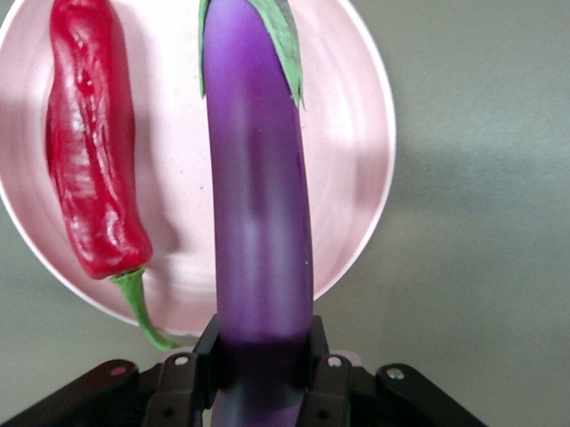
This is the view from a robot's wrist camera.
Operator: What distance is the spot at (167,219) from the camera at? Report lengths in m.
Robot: Around 0.194 metres.
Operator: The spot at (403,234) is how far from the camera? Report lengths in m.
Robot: About 0.198 metres from the camera.
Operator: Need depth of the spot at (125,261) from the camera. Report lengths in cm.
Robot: Close to 17.1 centimetres.
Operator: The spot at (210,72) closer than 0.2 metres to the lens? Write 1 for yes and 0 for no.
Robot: 1
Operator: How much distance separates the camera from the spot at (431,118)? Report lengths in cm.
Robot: 18.5 centimetres, roughly.
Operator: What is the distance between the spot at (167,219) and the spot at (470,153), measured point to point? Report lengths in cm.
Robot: approx 17.2 centimetres
